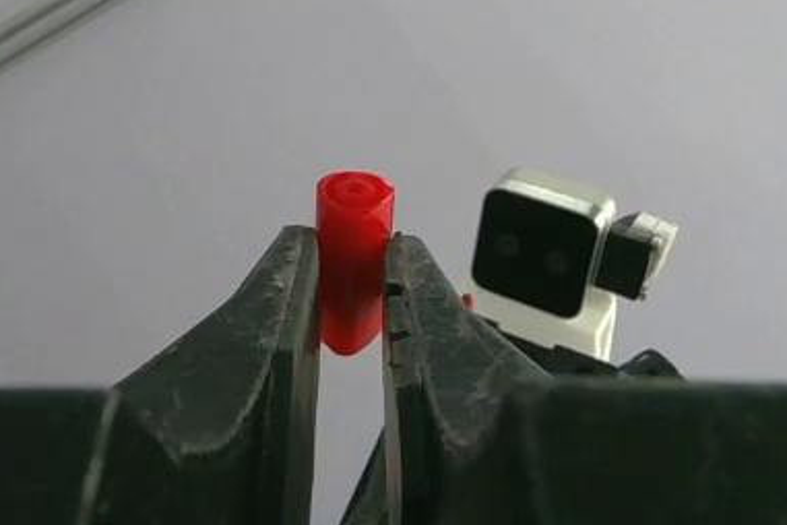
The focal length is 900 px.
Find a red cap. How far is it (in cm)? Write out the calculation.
Position in the image: (358, 197)
Opposite edges: (355, 172), (355, 352)
Size in the image = 352 - 172 = 180 px
Real size ≈ 3.0 cm
Distance = focal length × real size / size in the image = 900 × 3.0 / 180 = 15.0 cm
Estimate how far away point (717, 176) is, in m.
0.76
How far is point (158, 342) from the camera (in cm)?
75.6
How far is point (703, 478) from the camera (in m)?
0.03
